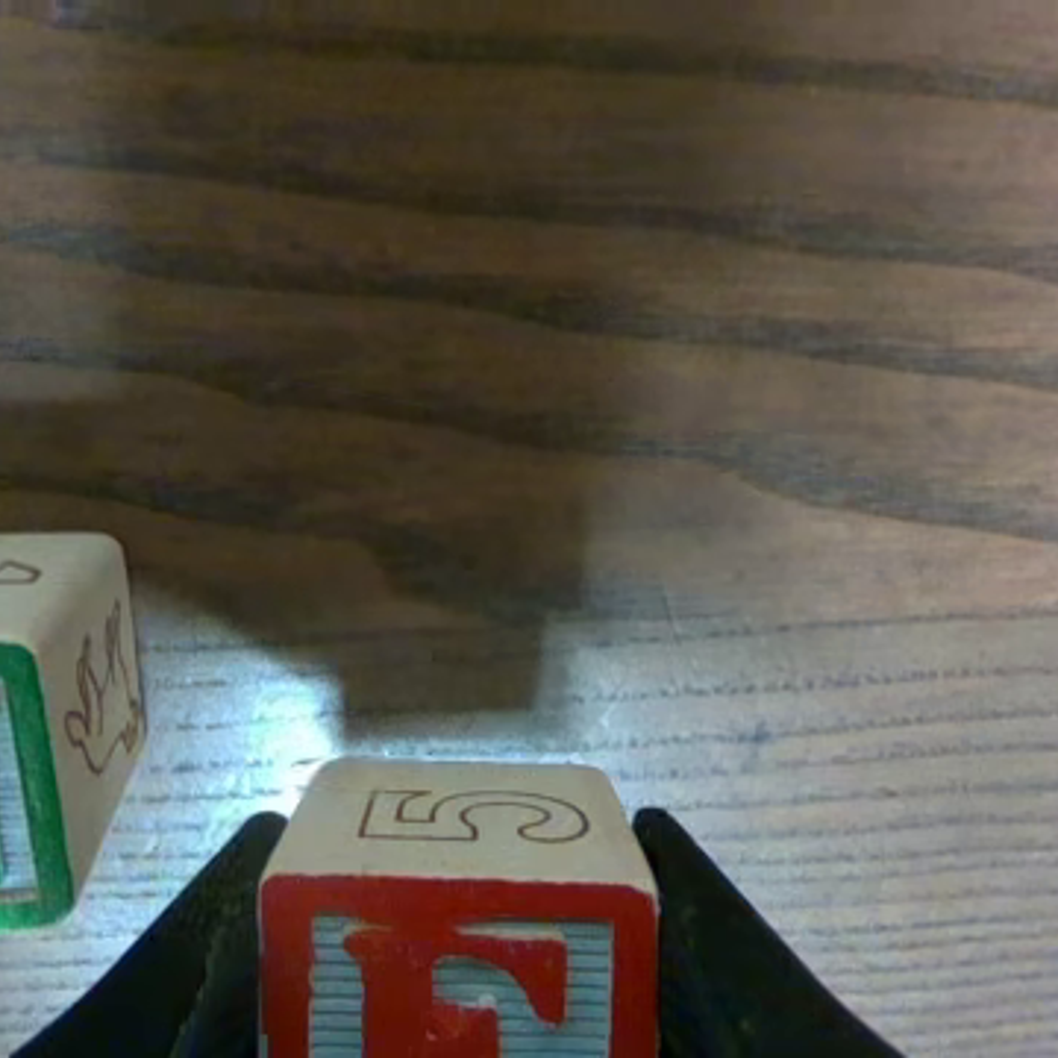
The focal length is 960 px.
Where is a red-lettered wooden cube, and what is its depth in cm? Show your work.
Location: (462, 909)
Opposite edges: (260, 908), (656, 908)
Apparent size = 656 - 260 = 396 px
Physical size ~ 3.1 cm
Distance = focal length * physical size / apparent size = 960 * 3.1 / 396 = 7.5 cm
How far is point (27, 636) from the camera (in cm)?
8.2
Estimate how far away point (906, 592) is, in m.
0.119
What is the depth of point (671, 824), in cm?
8.7
